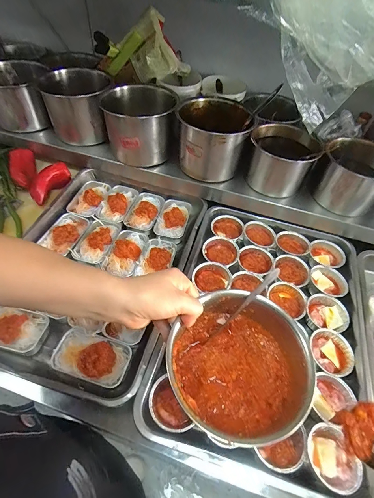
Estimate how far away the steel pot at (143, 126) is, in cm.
68.2
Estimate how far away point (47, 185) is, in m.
0.642
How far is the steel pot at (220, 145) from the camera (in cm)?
65.3
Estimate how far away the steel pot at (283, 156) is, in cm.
64.2
